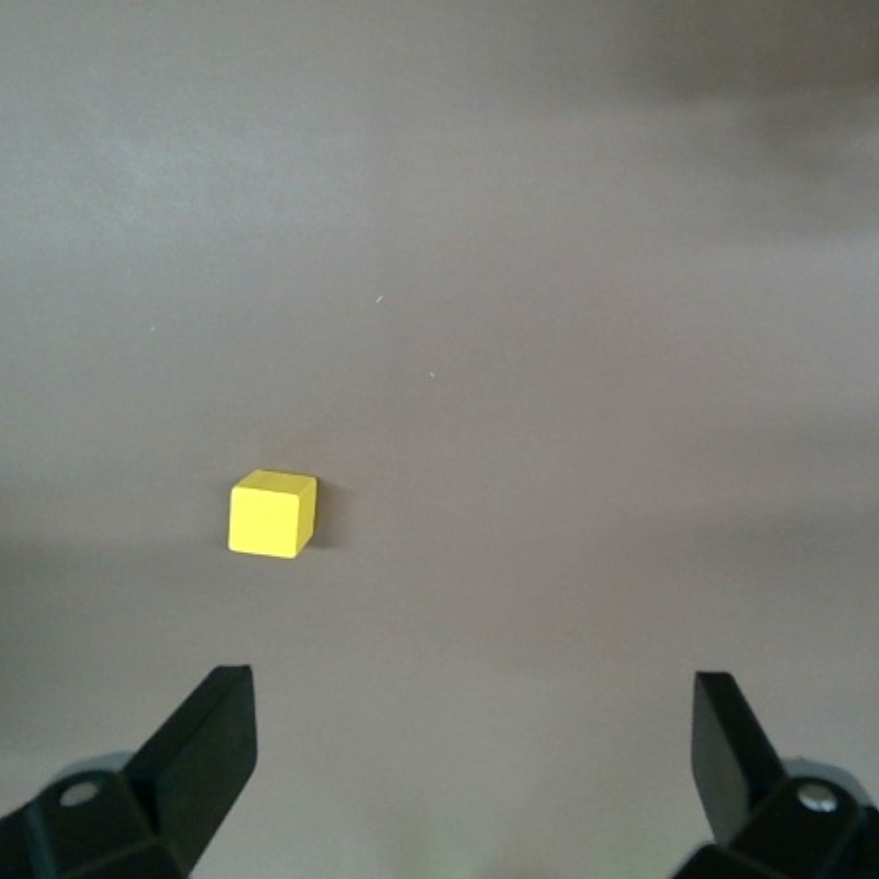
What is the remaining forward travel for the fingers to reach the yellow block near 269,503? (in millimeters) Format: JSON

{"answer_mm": 370}

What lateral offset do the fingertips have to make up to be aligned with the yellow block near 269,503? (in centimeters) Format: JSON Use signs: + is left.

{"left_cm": 17.3}

